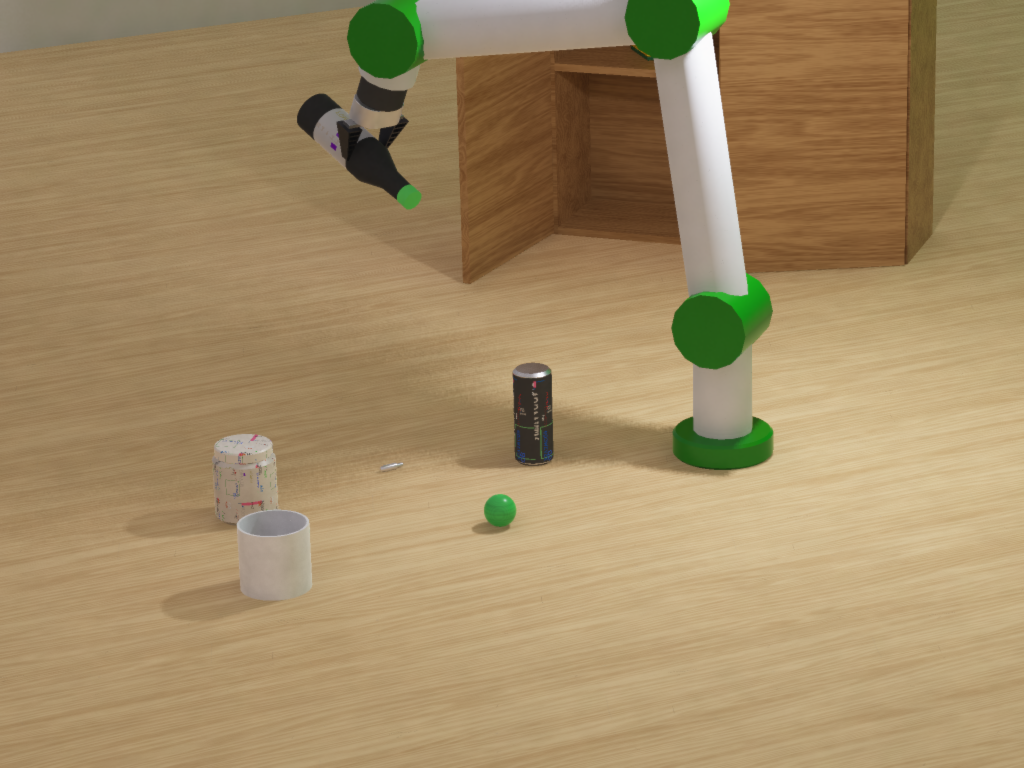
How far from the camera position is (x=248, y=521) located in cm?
416.9

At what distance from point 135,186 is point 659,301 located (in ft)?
3.756

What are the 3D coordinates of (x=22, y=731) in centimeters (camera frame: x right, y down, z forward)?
(-55.9, 39.7, 379.4)

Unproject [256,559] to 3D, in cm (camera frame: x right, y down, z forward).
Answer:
(-31.6, 21.7, 411.4)

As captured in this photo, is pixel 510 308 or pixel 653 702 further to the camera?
pixel 510 308

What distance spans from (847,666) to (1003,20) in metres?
3.210

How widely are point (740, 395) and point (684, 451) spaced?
0.108 m

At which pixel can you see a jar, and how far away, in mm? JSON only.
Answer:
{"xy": [244, 477], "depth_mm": 4332}

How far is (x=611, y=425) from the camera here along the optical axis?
4.680 meters

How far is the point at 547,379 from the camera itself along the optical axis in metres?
4.503

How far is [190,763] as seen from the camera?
3705 millimetres

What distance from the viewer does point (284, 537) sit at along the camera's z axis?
410.3cm

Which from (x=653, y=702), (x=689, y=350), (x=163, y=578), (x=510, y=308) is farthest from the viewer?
(x=510, y=308)

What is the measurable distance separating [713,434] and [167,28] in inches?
108.25

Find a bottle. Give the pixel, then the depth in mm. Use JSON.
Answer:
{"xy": [365, 152], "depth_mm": 4603}

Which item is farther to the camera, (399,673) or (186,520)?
(186,520)

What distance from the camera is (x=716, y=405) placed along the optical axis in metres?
4.504

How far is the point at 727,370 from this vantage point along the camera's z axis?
4486 millimetres

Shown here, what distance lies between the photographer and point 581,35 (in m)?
4.401
